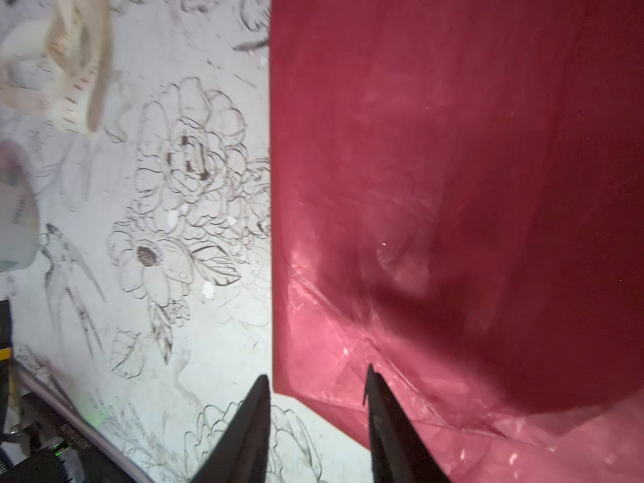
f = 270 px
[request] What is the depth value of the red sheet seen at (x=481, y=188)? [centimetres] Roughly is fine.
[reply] about 12 centimetres
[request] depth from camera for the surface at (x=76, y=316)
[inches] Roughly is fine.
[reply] about 10 inches
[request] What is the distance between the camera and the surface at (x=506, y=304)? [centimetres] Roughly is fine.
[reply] about 12 centimetres
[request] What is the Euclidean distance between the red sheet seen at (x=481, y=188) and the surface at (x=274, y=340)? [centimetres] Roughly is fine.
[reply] about 14 centimetres
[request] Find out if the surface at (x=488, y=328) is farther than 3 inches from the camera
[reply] yes
